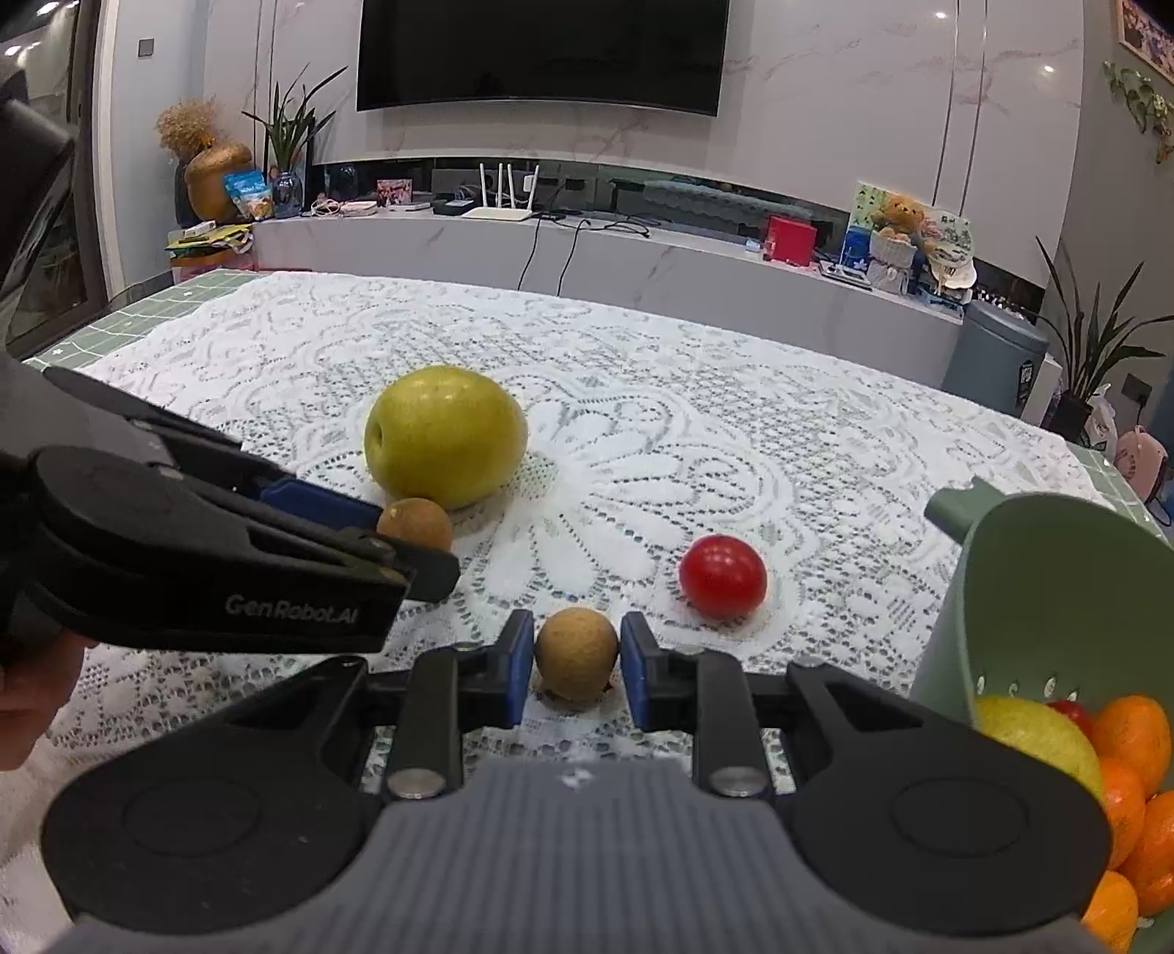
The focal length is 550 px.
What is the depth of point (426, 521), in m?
0.190
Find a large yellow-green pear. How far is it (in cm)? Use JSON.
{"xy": [446, 437], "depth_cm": 19.5}
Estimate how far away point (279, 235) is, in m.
1.626
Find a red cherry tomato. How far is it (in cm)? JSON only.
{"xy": [723, 577], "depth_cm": 18.2}
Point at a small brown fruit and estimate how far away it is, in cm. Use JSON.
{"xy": [415, 523], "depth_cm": 18.8}
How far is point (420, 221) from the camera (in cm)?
147.7
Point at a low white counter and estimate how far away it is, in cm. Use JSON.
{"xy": [661, 257], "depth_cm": 136.2}
